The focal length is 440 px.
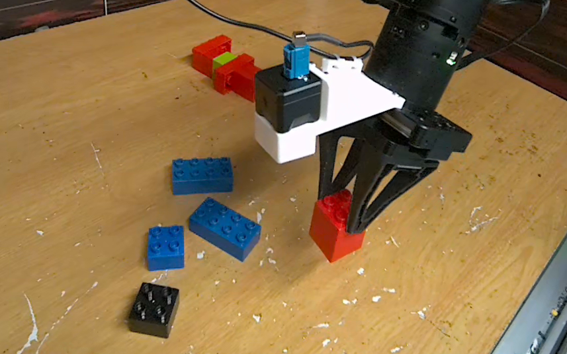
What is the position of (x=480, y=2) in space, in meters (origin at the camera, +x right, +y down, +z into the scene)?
(0.123, -0.103, 0.272)

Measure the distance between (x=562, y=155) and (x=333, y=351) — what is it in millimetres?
449

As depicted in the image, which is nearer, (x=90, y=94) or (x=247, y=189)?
(x=247, y=189)

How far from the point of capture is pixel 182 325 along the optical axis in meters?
0.380

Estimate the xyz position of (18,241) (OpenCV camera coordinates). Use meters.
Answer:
(-0.241, 0.053, 0.407)

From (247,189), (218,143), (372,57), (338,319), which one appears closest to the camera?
(372,57)

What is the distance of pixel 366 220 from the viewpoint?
343 mm

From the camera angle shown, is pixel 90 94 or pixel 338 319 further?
pixel 90 94

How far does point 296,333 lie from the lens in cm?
39.1

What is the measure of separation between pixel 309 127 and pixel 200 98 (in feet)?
1.177

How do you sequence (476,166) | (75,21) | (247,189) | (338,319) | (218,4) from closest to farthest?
1. (338,319)
2. (247,189)
3. (476,166)
4. (75,21)
5. (218,4)

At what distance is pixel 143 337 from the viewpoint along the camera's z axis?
368 mm

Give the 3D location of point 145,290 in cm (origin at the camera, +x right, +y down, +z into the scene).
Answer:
(-11.3, 8.5, 37.3)

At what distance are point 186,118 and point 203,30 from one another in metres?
0.219

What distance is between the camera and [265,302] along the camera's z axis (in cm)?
40.7

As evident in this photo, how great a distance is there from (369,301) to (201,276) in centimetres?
15.5

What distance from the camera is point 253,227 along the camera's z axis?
1.424 ft

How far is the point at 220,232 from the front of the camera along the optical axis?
425 mm

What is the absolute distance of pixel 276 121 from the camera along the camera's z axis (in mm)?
252

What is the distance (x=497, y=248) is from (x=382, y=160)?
0.261 m

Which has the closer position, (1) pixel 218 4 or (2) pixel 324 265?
(2) pixel 324 265

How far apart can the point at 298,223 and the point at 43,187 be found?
0.262 meters

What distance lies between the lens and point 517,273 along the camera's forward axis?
473mm
